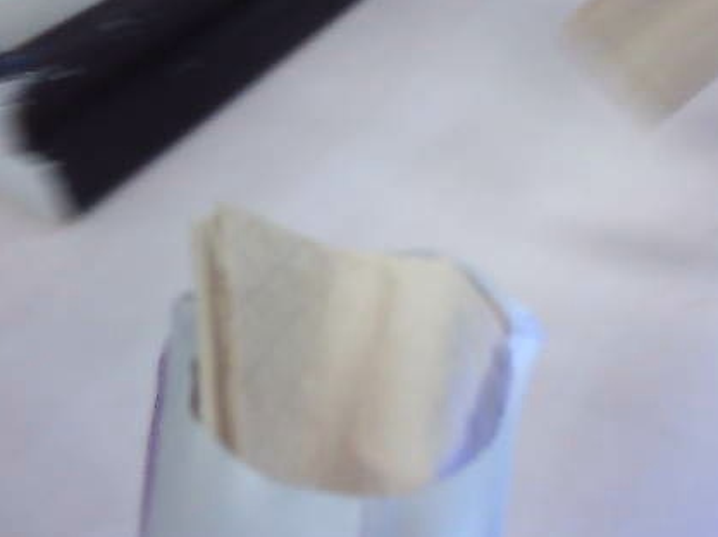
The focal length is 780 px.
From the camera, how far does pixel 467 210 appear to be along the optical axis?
0.30 metres

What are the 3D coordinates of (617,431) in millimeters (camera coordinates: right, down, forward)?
(81, 52, 242)

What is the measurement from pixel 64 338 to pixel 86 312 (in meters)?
0.01

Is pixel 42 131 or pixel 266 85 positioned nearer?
pixel 42 131

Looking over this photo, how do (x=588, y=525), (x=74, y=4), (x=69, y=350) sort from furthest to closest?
(x=74, y=4) → (x=69, y=350) → (x=588, y=525)

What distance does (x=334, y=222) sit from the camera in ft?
0.98

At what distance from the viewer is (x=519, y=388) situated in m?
0.25

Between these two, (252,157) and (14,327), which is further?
(252,157)

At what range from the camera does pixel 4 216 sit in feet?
0.99

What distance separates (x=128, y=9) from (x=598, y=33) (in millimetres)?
175

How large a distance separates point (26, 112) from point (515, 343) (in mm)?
183

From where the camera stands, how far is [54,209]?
0.961 feet

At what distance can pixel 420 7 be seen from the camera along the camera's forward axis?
39.7cm

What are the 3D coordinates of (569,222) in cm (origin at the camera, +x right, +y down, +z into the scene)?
(8.2, -1.8, 30.1)

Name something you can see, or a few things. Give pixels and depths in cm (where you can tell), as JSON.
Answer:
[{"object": "cream sheet", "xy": [331, 358]}, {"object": "tissue", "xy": [694, 7], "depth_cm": 24.2}]

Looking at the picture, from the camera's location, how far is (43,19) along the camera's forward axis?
0.29 m

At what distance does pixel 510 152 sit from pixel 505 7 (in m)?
0.11

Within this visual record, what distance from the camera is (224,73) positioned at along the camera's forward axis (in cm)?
33.7
